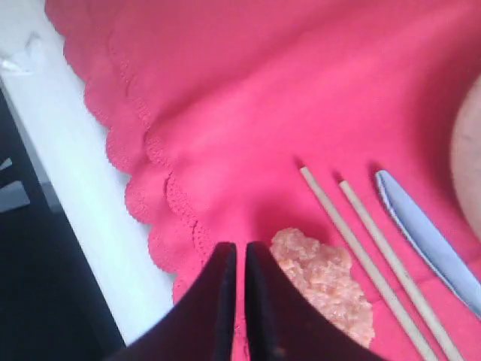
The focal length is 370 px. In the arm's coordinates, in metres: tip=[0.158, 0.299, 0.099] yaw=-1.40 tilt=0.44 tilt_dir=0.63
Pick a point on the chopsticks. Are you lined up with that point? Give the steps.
Chopsticks: at (353, 239)
Spot straight below the gripper: (271, 225)
Error right in the picture ≈ 0.048 m
Error up in the picture ≈ -0.006 m
Picture right, in the arm's axes = (cos(yaw), sin(yaw)) = (cos(-1.40), sin(-1.40)) = (0.170, -0.985)
Picture up, in the arm's axes = (-sin(yaw), cos(yaw)) = (0.985, 0.170)
Move = error right * picture right + error up * picture up = 0.048 * (0.170, -0.985) + (-0.006) * (0.985, 0.170) = (0.002, -0.048) m
Goal = tip + move = (0.158, 0.299) + (0.002, -0.048) = (0.160, 0.251) m
Length of the move = sqrt(0.002^2 + (-0.048)^2) = 0.048 m
Lined up (within 0.02 m)? 0.048 >= 0.02, so no
